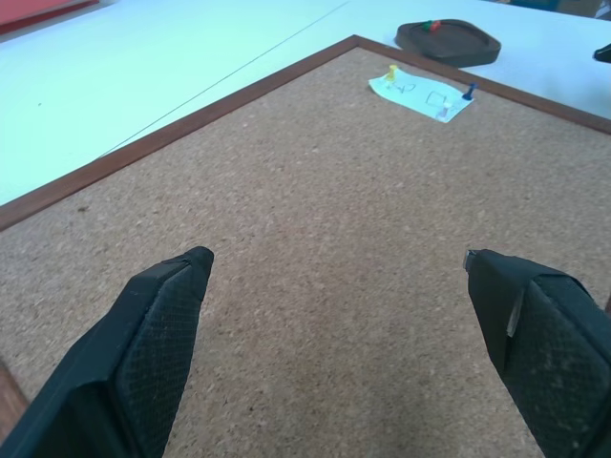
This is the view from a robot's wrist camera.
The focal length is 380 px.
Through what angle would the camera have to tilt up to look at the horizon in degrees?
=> 46
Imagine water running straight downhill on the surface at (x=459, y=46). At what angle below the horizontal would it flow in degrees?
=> 2
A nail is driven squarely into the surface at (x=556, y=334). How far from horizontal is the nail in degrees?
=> 3
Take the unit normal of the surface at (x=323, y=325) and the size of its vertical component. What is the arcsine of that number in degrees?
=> 90
